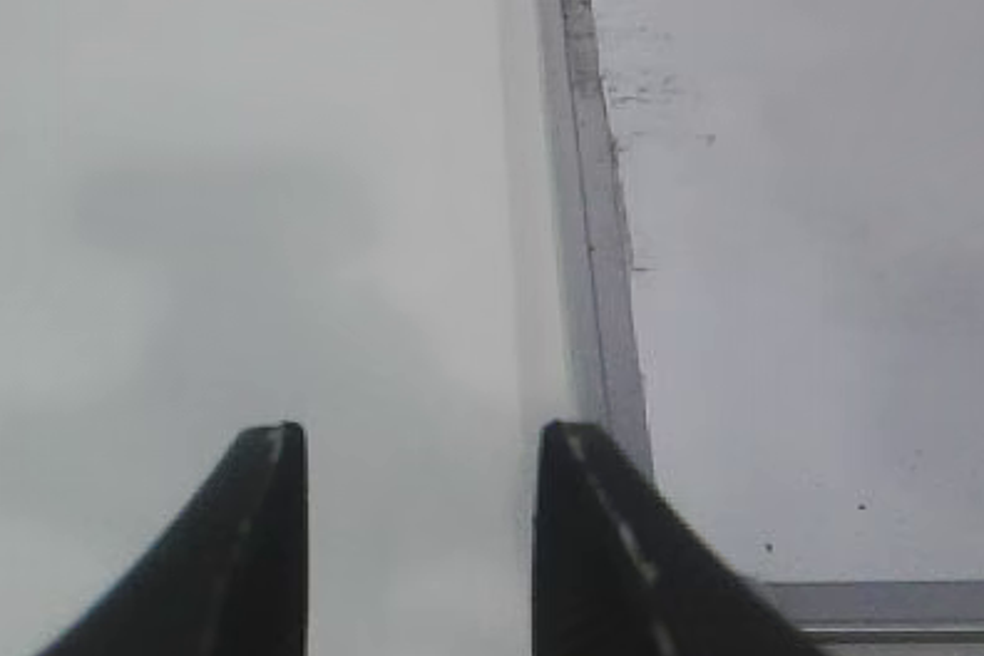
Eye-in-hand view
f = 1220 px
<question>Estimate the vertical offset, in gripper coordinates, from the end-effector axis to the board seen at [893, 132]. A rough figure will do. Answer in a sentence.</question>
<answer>The TCP, moving up or down in the tool frame to center on the board seen at [893, 132], needs to go 5 centimetres down.</answer>
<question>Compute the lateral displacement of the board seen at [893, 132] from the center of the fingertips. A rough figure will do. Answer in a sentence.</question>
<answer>Measured left/right from the fingertips, the board seen at [893, 132] sits 16 centimetres to the right.</answer>
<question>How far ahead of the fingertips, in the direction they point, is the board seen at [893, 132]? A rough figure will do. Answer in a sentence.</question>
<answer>To be level with the board seen at [893, 132], the gripper must still advance 29 centimetres.</answer>
